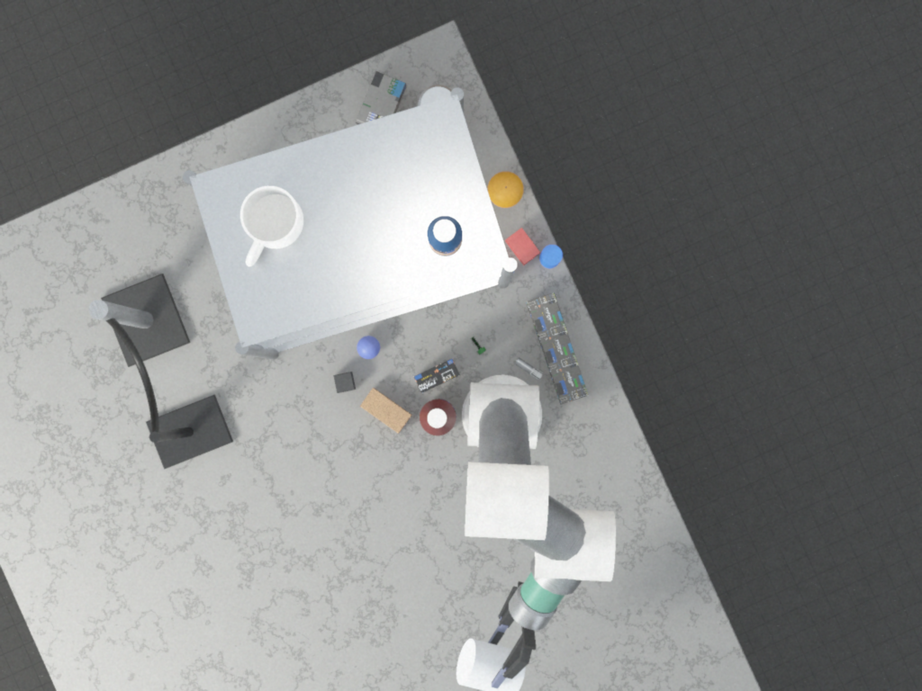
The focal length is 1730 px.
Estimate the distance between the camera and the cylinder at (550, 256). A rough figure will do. about 291 cm
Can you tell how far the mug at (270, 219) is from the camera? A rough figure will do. about 255 cm
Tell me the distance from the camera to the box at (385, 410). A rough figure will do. about 294 cm
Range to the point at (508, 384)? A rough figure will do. about 286 cm
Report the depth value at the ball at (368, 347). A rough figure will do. about 293 cm
